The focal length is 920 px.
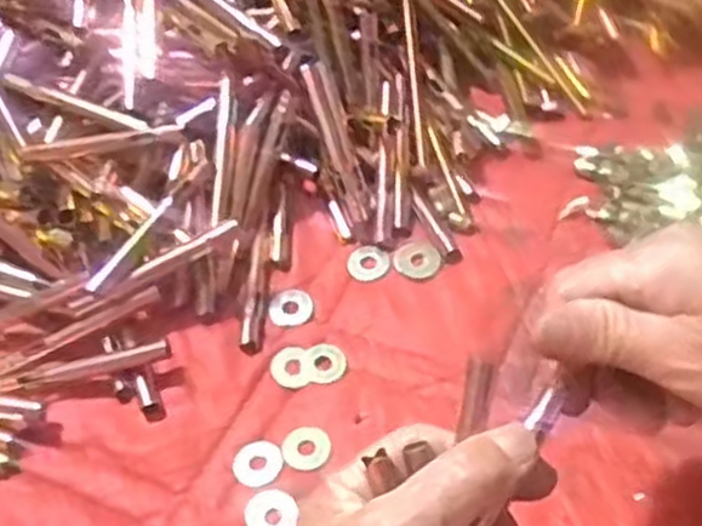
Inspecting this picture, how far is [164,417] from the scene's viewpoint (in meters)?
0.435

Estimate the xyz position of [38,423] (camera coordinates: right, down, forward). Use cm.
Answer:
(-14.5, 7.5, 43.2)

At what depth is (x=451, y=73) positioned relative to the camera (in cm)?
53.2

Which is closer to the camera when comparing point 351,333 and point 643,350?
point 643,350

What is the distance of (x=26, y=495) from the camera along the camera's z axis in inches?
16.36

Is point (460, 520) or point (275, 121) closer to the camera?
point (460, 520)

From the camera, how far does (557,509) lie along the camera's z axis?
394 mm

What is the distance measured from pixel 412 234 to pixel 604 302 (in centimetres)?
18.9

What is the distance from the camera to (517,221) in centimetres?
49.3

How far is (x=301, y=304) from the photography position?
46.9cm

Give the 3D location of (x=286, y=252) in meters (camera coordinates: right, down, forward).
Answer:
(-0.033, -0.005, 0.483)

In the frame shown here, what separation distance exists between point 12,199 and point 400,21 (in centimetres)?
23.0

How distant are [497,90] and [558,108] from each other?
3.7 centimetres

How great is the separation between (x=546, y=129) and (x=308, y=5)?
6.03 inches

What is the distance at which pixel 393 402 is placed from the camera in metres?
0.431

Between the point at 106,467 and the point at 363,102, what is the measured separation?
0.770 feet

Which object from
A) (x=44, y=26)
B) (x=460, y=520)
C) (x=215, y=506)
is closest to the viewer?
(x=460, y=520)

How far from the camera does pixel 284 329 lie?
46.0 centimetres

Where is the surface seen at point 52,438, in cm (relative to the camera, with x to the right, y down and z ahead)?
(-13.8, 8.1, 43.0)

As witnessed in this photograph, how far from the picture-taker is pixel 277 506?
15.84 inches

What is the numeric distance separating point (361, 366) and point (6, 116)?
23.3 cm

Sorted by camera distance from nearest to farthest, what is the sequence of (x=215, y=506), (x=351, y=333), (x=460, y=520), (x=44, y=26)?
1. (x=460, y=520)
2. (x=215, y=506)
3. (x=351, y=333)
4. (x=44, y=26)

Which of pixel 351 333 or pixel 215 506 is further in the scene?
pixel 351 333
